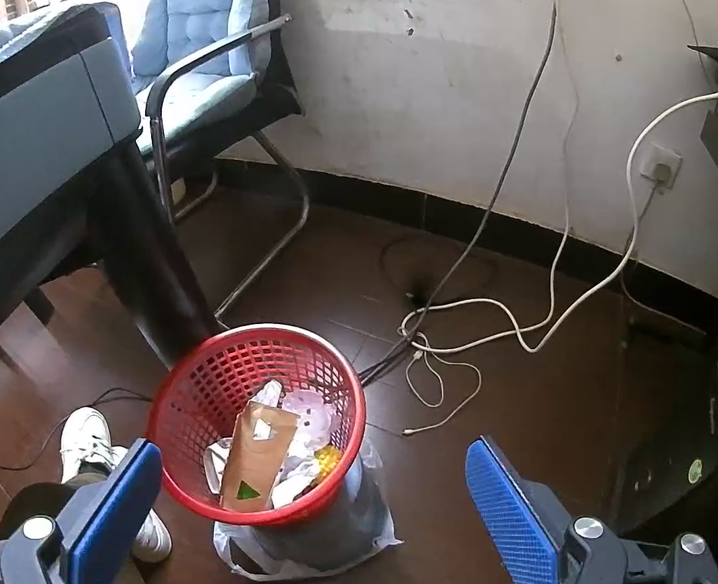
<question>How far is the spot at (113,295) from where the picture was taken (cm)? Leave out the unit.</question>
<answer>104.9</answer>
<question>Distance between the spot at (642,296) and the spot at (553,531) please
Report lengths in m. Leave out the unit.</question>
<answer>1.121</answer>
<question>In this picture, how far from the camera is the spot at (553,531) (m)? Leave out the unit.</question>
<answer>0.070</answer>
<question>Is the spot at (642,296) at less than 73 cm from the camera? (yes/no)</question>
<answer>No</answer>
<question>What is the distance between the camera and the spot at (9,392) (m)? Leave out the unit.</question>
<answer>0.827</answer>
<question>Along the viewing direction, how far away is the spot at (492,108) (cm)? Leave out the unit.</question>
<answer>83.7</answer>
